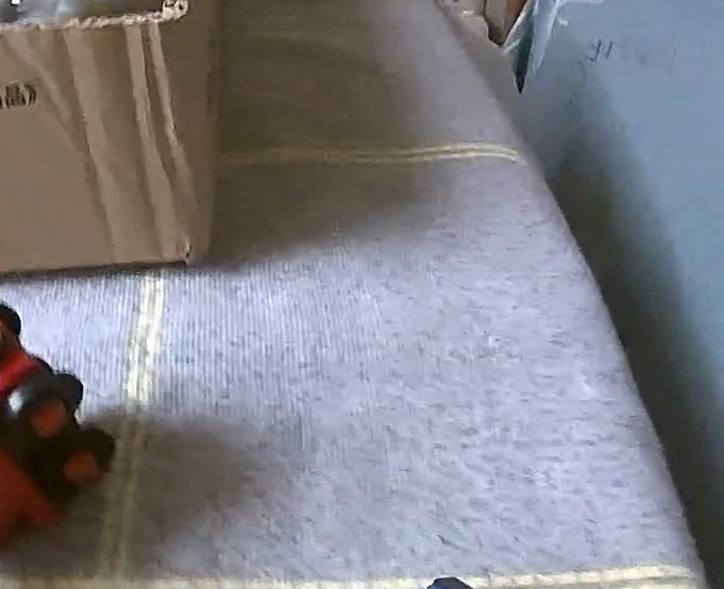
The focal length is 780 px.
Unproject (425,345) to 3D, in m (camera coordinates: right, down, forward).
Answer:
(0.017, 0.013, 0.211)

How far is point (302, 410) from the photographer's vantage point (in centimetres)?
19.2

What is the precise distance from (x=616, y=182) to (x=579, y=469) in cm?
35.3

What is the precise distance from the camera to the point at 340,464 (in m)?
0.18

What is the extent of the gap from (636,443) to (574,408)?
0.061ft

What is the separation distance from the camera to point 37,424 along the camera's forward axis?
138 millimetres

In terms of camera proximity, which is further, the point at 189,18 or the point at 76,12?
the point at 76,12

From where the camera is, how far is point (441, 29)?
1.143 feet

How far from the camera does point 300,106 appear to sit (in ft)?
0.95

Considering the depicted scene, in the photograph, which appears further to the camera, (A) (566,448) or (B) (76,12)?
(B) (76,12)

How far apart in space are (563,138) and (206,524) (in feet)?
1.68

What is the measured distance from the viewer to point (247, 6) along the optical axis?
0.35 meters

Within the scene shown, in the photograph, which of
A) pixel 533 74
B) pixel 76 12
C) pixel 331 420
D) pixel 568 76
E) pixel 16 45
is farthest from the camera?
pixel 533 74

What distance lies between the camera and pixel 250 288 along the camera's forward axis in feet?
0.72

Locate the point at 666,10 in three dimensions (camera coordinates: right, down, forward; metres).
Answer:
(0.279, -0.251, 0.639)

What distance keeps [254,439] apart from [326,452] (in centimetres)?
1.7

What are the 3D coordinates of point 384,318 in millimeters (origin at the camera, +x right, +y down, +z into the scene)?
(6, 6, 216)

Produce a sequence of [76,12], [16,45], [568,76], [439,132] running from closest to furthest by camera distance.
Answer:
[16,45], [76,12], [439,132], [568,76]

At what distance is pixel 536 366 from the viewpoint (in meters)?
0.21

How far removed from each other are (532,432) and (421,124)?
0.440 ft

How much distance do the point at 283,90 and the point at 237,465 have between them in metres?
0.17

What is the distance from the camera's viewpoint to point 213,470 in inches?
6.96
